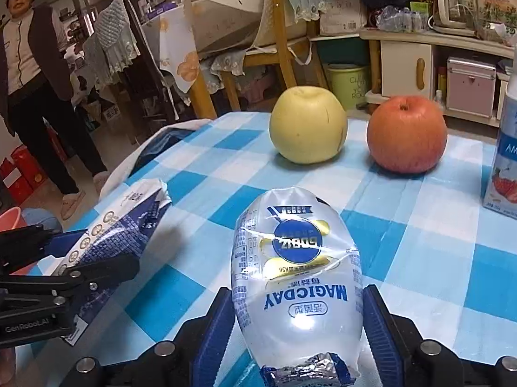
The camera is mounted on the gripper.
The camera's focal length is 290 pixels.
[request] Approaching the yellow apple at (x=308, y=124) to sweep it apart from the red apple at (x=407, y=133): come at it from the right or left, in camera terms?
[reply] Right.
[request] Printed on a clear overhead transparency and flipped over, which side of the red apple at (x=407, y=133) would the yellow apple at (x=308, y=124) show up on, right or left?
[reply] Right.
[request] Would taping a card over the right half of the image leave the carton at (x=125, y=233) mostly uncovered?
[reply] Yes.
